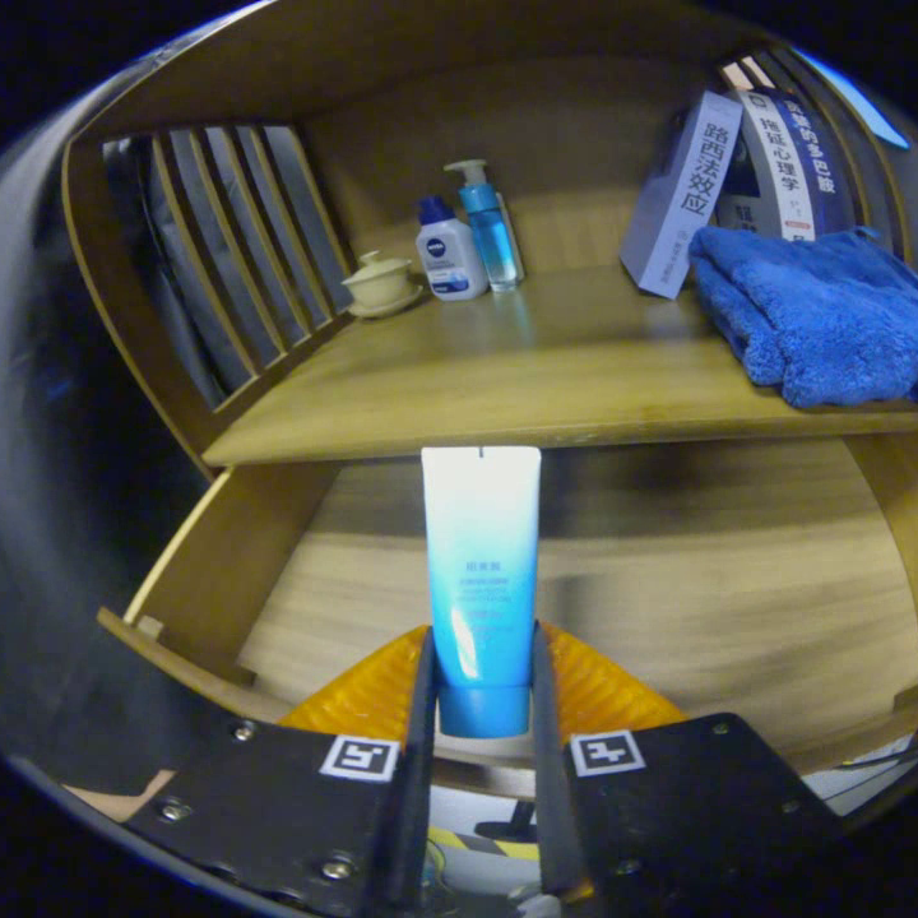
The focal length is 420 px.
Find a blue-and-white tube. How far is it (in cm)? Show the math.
Location: (481, 561)
Endpoints: (430, 592), (534, 592)
Apparent span = 534 - 430 = 104 px
Real span ≈ 3.2 cm
Depth = focal length * real span / apparent span = 420 * 3.2 / 104 = 12.9 cm
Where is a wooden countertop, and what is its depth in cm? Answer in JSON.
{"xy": [501, 384], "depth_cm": 23.0}
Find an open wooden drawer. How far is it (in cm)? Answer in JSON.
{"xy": [705, 599], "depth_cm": 20.7}
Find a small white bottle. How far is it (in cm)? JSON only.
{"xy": [449, 253], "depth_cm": 35.3}
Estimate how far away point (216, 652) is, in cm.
21.0
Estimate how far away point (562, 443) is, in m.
0.19
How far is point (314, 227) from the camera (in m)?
0.38
